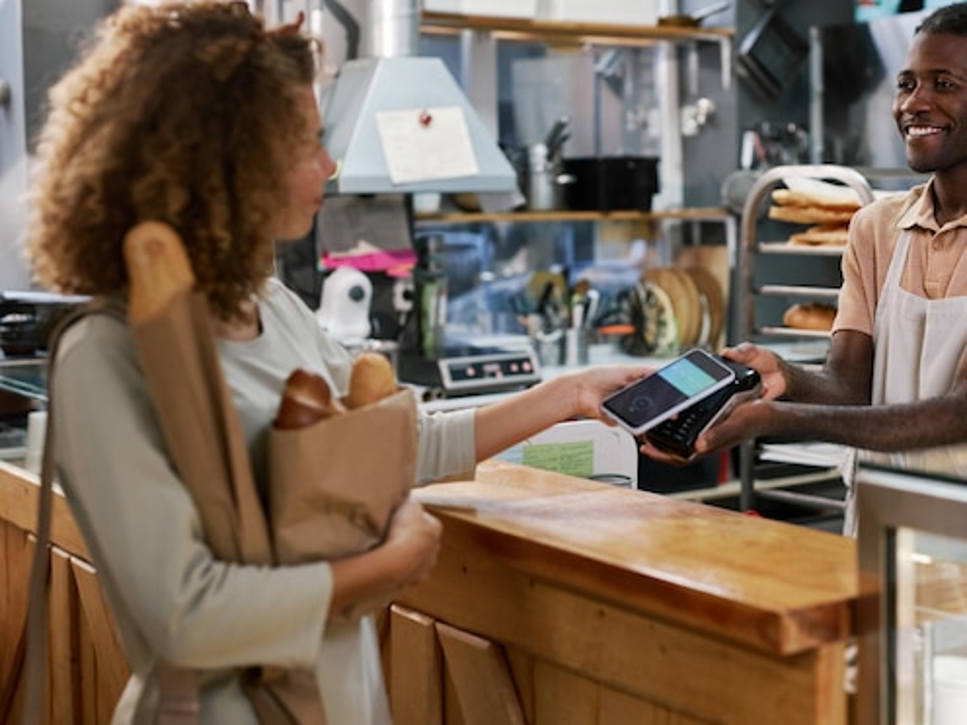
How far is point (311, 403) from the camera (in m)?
1.545
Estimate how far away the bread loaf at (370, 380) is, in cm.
165.0
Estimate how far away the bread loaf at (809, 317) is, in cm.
515.4
